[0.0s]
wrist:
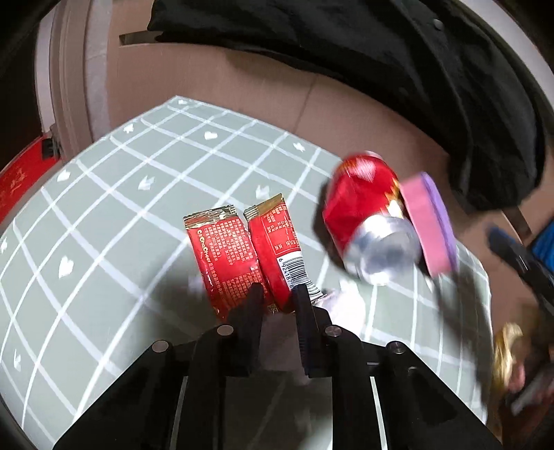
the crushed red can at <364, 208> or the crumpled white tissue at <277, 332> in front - The crumpled white tissue
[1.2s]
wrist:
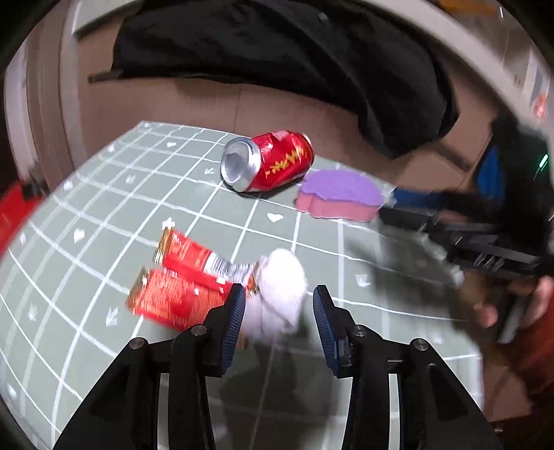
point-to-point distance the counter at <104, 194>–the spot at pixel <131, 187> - 3.7 cm
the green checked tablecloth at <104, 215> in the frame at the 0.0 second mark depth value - 12.4 cm
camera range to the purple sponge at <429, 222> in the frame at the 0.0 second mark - 14.7 cm
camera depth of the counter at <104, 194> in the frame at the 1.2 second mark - 18.5 cm
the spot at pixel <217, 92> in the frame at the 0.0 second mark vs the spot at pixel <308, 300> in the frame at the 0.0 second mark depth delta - 15.4 cm
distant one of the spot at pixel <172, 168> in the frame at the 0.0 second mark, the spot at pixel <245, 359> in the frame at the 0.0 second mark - The spot at pixel <172, 168> in the frame at the 0.0 second mark
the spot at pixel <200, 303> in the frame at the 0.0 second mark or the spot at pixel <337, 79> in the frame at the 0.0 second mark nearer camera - The spot at pixel <200, 303> in the frame at the 0.0 second mark
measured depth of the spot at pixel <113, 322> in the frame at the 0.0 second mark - 8.9 cm
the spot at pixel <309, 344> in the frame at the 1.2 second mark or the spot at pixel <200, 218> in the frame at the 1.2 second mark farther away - The spot at pixel <200, 218> in the frame at the 1.2 second mark
